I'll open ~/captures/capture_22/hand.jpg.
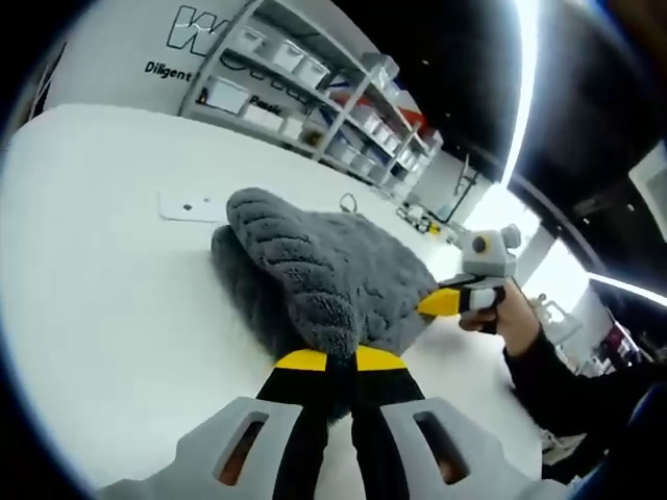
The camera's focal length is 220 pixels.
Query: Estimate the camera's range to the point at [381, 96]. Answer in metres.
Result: ~2.28 meters
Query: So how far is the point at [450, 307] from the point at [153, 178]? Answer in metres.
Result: ~0.37 meters
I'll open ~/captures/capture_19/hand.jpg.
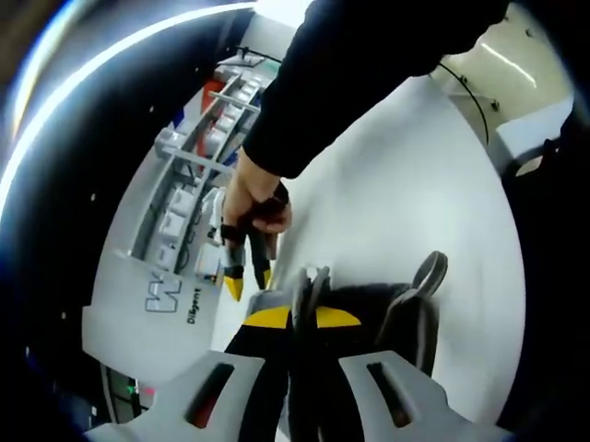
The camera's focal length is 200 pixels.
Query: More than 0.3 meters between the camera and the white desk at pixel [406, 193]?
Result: no
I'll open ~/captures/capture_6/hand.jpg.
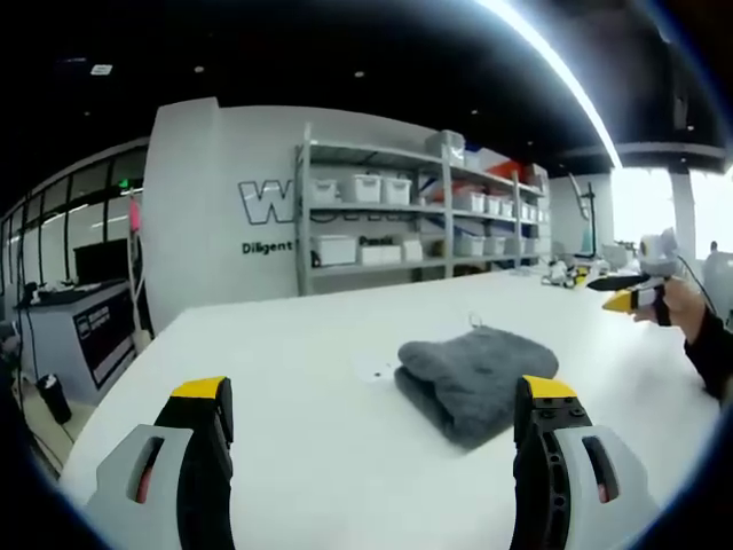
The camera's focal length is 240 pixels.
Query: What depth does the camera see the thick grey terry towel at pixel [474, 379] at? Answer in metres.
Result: ~0.23 meters
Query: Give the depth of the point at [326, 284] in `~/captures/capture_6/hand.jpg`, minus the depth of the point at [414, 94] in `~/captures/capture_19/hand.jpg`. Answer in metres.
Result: 2.41 meters
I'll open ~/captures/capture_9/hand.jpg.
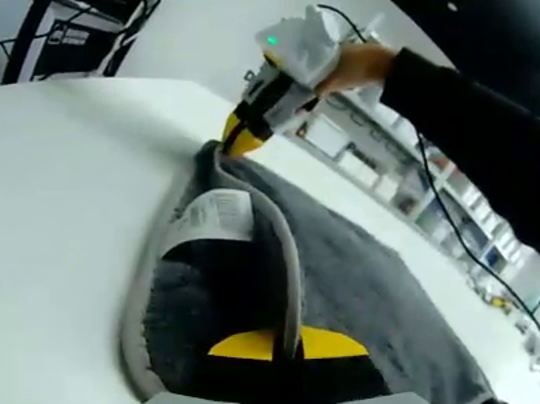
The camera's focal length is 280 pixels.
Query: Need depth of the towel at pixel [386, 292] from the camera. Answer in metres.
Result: ~0.27 meters
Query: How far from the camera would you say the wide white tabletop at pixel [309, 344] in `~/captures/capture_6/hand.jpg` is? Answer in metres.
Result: ~0.47 meters
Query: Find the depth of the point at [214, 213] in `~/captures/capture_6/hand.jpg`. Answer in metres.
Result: ~1.99 meters
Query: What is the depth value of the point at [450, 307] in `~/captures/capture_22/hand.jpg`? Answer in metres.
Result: ~0.20 meters
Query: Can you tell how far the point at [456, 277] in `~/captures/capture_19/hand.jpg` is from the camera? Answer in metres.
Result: ~0.08 meters
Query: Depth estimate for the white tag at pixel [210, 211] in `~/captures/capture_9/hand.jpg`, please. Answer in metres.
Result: ~0.13 meters
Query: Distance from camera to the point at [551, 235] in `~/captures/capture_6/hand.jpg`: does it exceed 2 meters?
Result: yes
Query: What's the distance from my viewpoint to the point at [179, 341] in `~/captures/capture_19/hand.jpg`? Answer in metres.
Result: ~1.87 meters
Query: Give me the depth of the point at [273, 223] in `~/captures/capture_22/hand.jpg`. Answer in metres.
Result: ~0.13 meters
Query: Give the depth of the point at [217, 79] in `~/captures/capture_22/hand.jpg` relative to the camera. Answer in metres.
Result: ~1.24 meters
